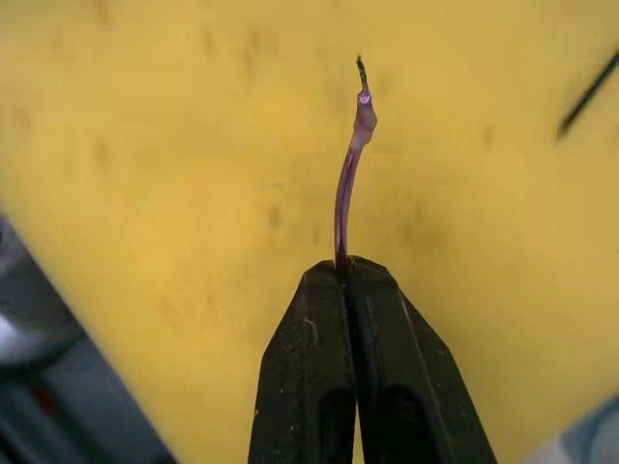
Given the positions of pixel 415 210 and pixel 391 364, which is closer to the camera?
pixel 391 364

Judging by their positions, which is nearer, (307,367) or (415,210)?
(307,367)

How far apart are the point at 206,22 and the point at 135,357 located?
5.63 inches

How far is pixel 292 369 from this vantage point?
0.062 meters

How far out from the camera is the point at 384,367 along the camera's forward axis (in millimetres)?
61

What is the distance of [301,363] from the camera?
0.062 metres

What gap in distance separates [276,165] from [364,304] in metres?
0.097

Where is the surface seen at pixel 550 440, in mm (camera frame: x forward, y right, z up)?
(159, 103, -90)

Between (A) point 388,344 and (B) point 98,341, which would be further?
(B) point 98,341

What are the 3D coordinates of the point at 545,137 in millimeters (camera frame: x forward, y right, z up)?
(159, 101, 39)

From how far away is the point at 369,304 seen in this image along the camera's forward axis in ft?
0.239

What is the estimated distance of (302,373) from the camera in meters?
0.061

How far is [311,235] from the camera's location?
0.156 m

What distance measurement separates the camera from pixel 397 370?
60mm

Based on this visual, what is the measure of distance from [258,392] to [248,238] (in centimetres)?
10.0

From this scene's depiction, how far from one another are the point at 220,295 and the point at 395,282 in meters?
0.095

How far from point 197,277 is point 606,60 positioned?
197 mm

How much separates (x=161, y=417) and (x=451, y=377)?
13.4 centimetres

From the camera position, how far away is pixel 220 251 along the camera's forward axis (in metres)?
0.156

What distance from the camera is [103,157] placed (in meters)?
0.157

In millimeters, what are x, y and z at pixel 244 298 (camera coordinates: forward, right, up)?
(155, -27, -28)
